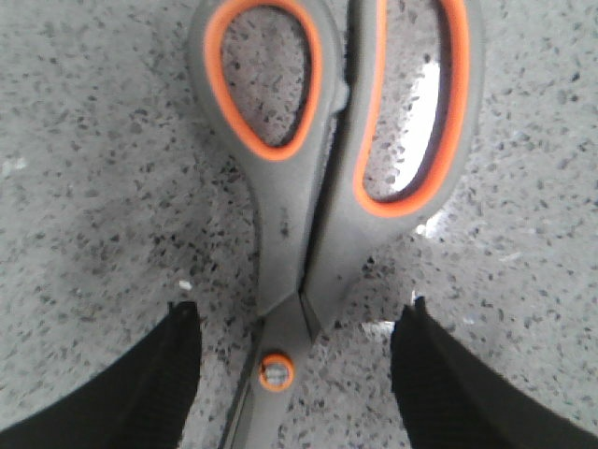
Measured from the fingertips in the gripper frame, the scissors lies 0.7 cm right, 2.2 cm up and 2.2 cm forward.
